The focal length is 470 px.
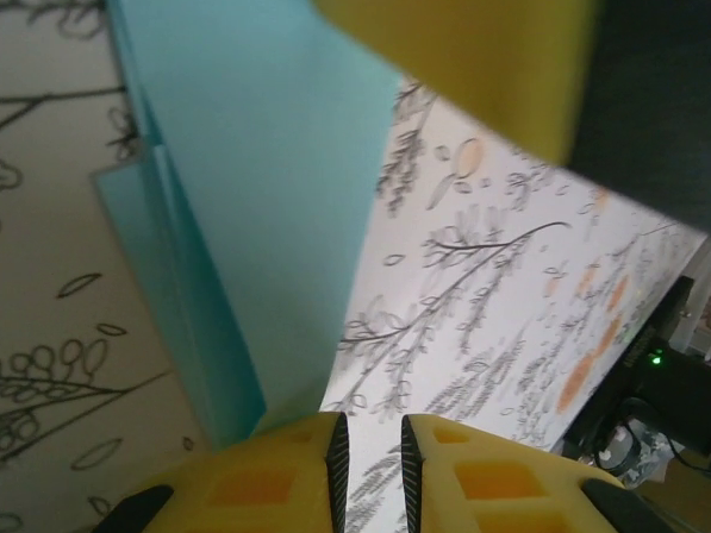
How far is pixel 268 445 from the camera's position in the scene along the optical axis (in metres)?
0.075

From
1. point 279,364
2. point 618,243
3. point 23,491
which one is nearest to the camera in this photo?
point 23,491

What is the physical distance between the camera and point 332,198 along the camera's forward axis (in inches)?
3.10

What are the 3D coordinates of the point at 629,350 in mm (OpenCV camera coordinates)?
(205, 63, 340)

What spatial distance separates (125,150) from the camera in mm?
54

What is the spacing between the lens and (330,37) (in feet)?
0.217

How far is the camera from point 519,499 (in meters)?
0.060

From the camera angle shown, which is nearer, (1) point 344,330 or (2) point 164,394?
(2) point 164,394

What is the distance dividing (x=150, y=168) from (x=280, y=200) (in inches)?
0.79

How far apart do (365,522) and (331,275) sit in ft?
0.305

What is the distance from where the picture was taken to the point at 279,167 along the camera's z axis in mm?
69

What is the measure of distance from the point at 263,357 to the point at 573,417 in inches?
11.08

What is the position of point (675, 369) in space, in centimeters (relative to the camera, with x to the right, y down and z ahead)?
(23.3, 7.5, 32.8)

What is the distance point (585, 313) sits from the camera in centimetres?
21.9

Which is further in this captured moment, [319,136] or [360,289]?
[360,289]

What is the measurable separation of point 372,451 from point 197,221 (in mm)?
86

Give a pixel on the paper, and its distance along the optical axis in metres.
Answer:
(257, 192), 0.068 metres

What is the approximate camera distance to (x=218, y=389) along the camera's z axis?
0.078 meters
